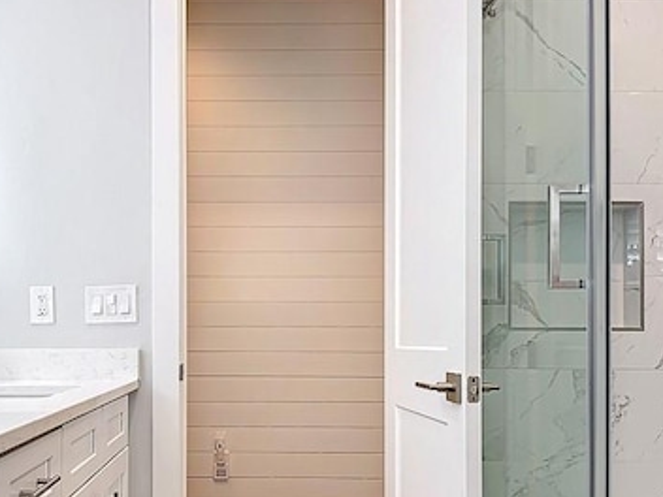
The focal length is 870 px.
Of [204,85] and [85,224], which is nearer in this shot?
[85,224]

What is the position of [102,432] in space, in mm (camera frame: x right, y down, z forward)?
(-580, 465, 2134)

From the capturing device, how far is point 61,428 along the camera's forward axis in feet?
5.36

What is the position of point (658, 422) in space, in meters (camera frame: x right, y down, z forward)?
(0.93, 0.50, 2.57)

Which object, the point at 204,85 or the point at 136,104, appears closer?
the point at 136,104

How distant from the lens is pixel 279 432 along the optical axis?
4098mm

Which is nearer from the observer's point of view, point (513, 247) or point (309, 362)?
point (513, 247)

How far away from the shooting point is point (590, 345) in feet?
6.17

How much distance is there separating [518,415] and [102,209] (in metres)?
1.45

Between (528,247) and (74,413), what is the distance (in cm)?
113

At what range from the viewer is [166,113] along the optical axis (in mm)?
2787

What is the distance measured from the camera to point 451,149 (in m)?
2.04

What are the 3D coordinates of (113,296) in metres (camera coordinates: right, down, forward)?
(-0.70, 0.15, 2.73)

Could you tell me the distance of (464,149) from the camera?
76.4 inches

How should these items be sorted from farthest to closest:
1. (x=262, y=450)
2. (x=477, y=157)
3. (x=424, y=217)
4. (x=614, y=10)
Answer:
(x=262, y=450)
(x=614, y=10)
(x=424, y=217)
(x=477, y=157)

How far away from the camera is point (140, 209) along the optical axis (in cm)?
278

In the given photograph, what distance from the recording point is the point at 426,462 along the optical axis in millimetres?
2183

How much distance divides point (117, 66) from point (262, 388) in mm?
1844

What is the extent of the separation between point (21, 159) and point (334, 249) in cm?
176

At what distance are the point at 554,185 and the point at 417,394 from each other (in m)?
0.63

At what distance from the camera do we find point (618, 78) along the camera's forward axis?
2.65 m

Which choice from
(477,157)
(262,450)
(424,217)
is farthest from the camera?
(262,450)

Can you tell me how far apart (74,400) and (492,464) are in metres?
1.09
